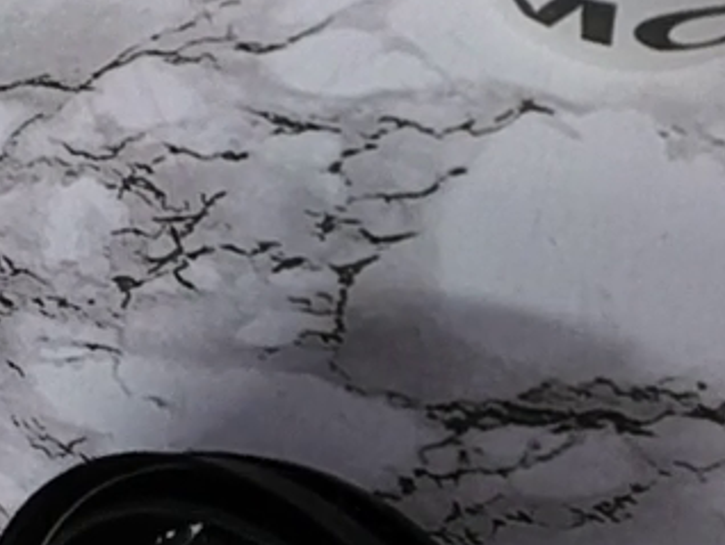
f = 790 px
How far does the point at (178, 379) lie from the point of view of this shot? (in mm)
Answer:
133
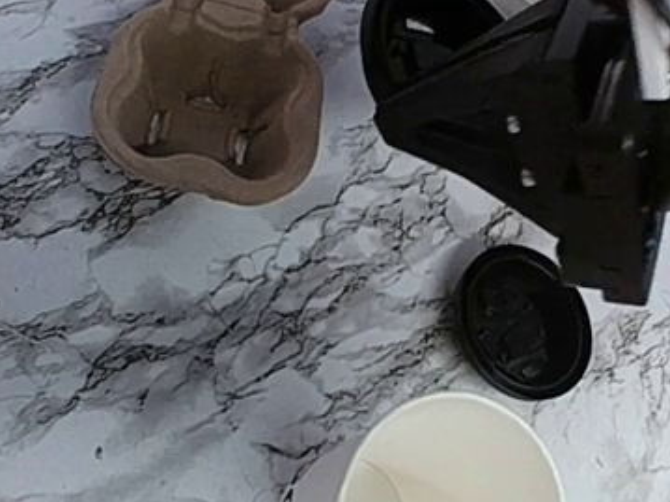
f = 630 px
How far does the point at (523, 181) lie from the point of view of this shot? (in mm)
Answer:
201
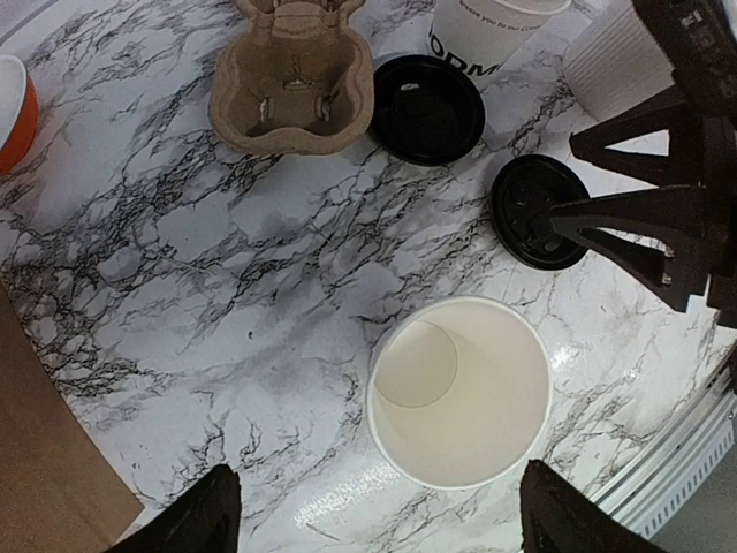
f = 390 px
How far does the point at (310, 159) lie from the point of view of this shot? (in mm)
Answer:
267
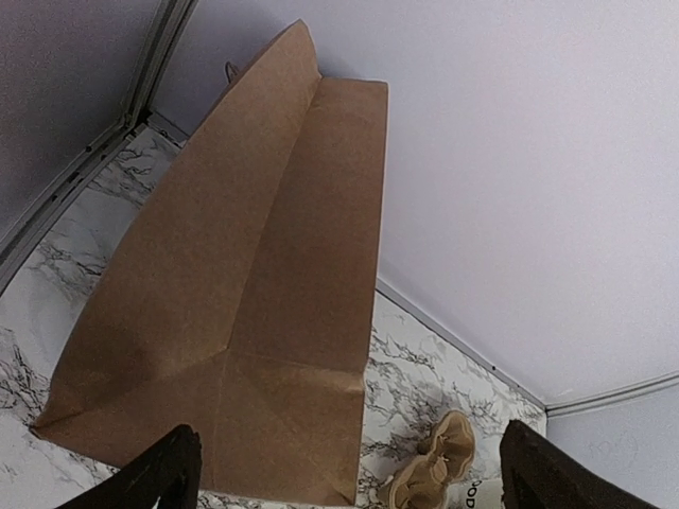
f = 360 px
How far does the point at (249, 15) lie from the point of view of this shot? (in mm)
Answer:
315
